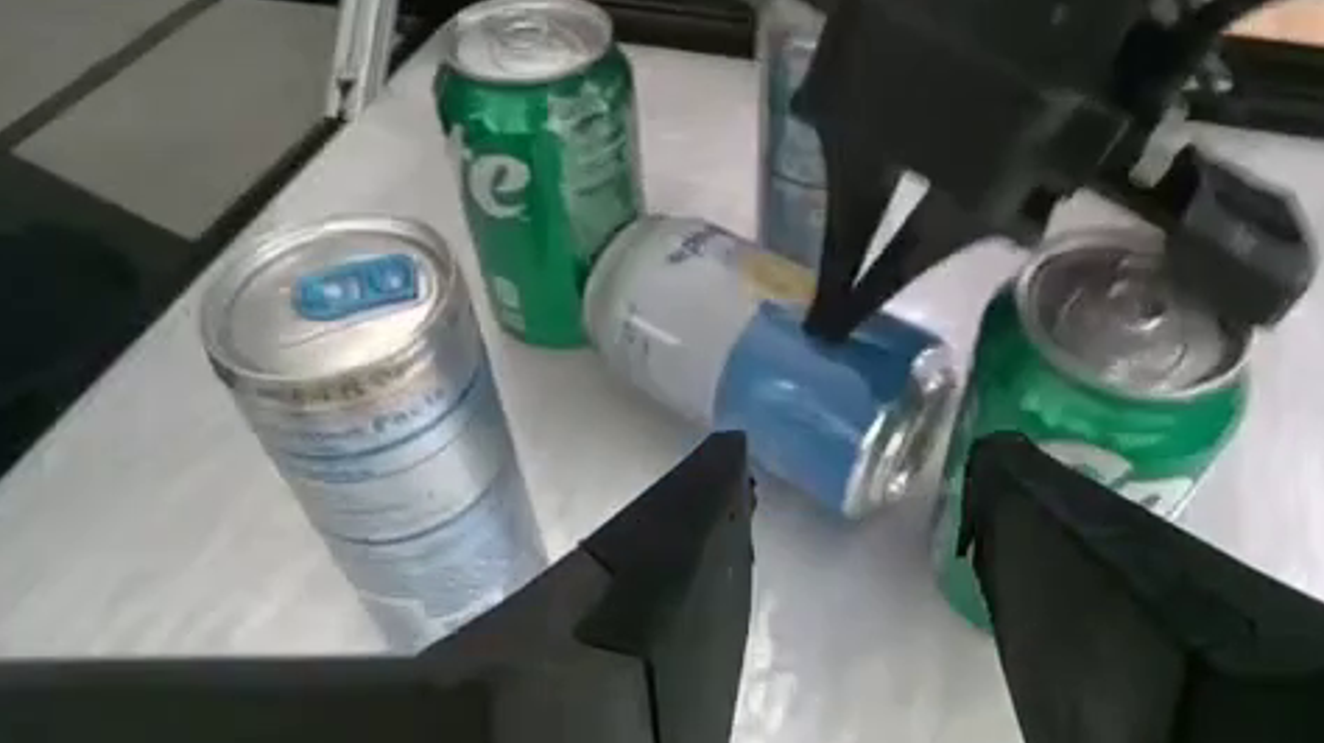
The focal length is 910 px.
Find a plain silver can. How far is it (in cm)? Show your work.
Location: (339, 325)
Edge pixels: (286, 478), (485, 353)
Span in pixels = √((485 − 286)² + (478 − 353)²) = 235 px
Physical span ≈ 5.1 cm
Depth = focal length × physical span / span in pixels = 910 × 5.1 / 235 = 19.7 cm
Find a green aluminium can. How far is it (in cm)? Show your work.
Location: (532, 76)
Edge pixels: (462, 186), (635, 152)
Span in pixels = √((635 − 462)² + (186 − 152)²) = 176 px
Physical span ≈ 5.9 cm
Depth = focal length × physical span / span in pixels = 910 × 5.9 / 176 = 30.5 cm
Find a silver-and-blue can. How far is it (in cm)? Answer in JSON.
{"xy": [694, 297], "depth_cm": 28.9}
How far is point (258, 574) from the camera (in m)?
0.299
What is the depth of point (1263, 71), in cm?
51.1
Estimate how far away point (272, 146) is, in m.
0.463
